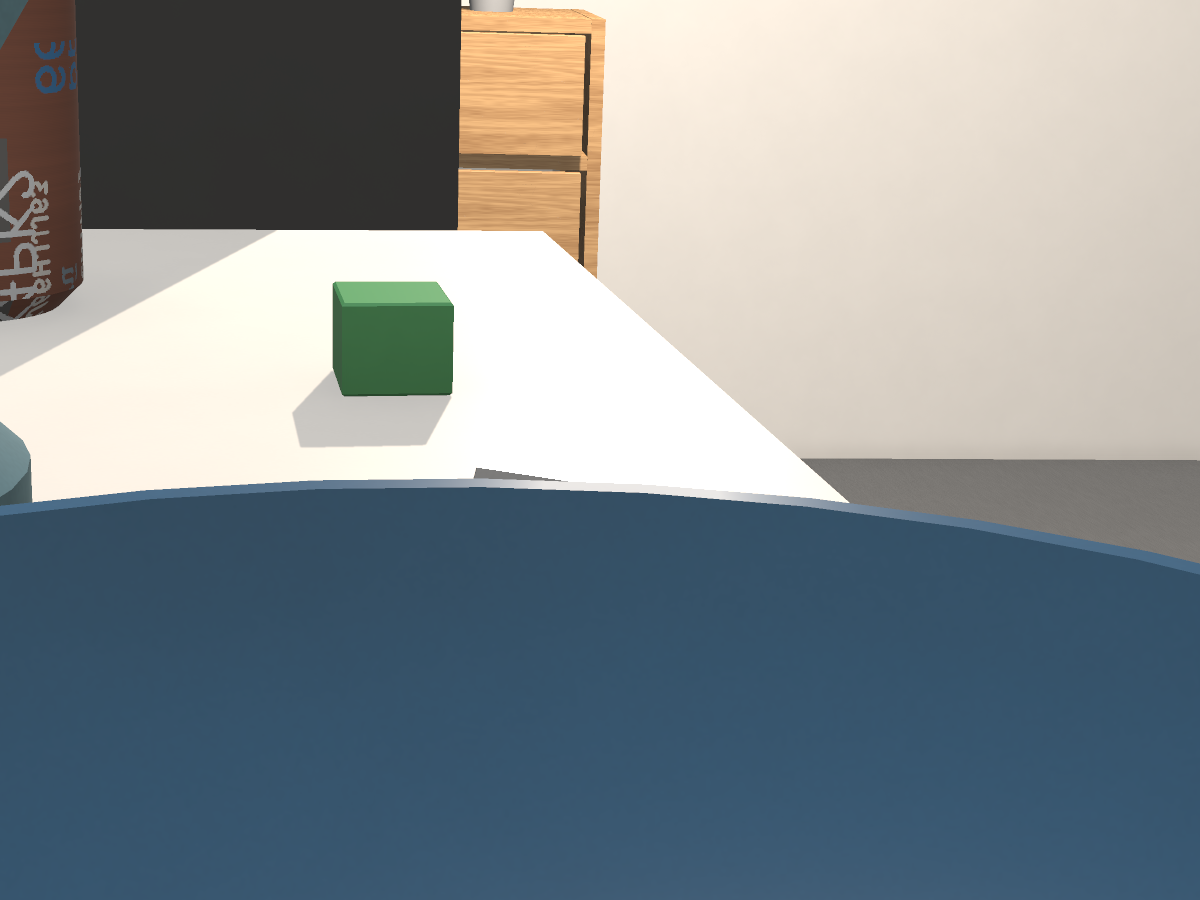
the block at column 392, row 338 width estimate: 2.5 cm
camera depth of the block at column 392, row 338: 41.4 cm
